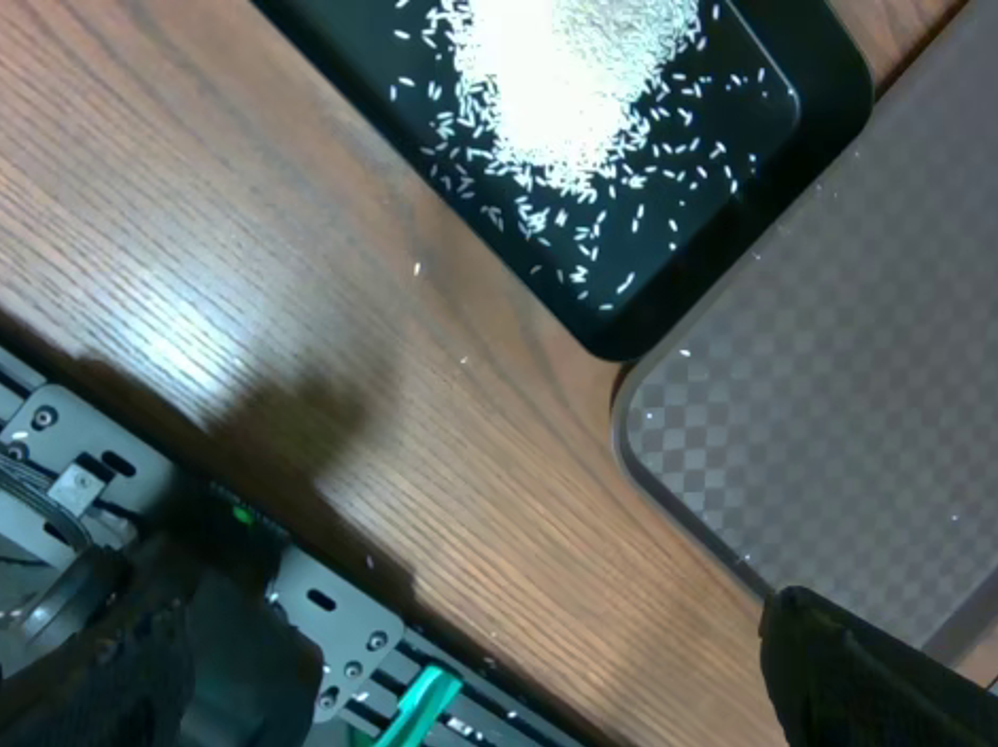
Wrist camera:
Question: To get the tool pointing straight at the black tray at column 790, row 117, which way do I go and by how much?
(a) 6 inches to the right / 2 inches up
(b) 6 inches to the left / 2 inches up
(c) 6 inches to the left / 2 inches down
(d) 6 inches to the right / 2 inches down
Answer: (a)

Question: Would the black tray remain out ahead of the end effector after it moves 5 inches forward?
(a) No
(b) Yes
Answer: (b)

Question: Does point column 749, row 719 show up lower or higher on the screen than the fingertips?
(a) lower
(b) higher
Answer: (a)

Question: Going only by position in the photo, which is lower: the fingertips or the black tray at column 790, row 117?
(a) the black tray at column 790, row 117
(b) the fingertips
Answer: (b)

